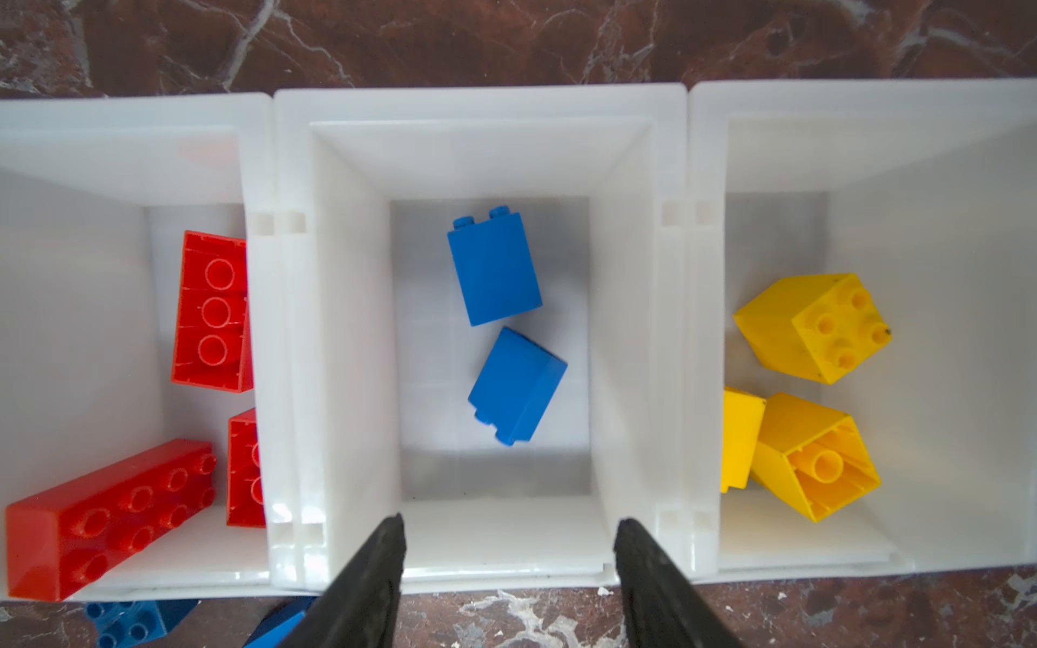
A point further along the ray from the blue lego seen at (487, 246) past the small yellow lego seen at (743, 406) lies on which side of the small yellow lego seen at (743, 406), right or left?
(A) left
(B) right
(B) right
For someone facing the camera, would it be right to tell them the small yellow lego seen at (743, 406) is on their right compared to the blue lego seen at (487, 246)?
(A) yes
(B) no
(B) no
